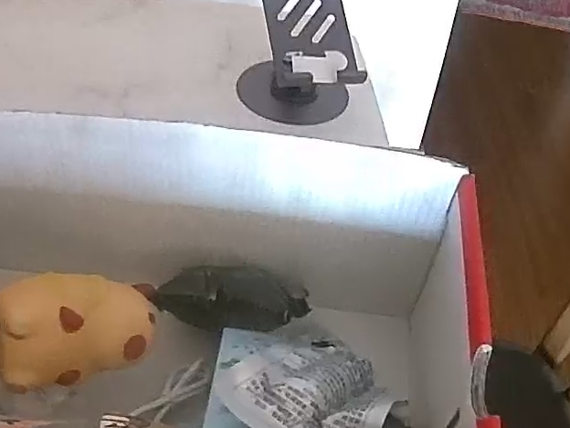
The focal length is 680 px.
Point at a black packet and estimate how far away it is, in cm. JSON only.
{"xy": [233, 296], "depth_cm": 31.7}
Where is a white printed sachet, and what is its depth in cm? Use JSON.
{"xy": [301, 392], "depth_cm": 27.0}
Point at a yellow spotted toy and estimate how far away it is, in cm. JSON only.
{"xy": [68, 333], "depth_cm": 27.2}
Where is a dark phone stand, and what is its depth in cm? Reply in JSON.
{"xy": [311, 58], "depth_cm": 43.4}
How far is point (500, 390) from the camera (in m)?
0.72
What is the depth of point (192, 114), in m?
0.47
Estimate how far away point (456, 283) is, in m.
0.27
